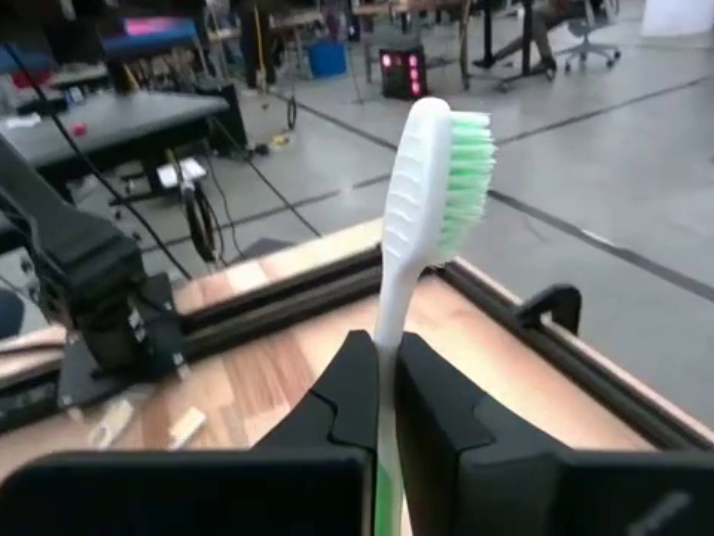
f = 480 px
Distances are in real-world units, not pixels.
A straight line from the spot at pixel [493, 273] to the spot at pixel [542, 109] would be 243.0 centimetres long.
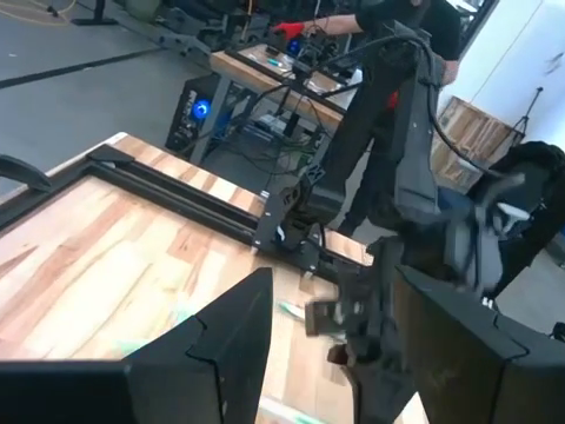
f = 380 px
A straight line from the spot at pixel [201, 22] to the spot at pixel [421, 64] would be 461.0 centimetres long.
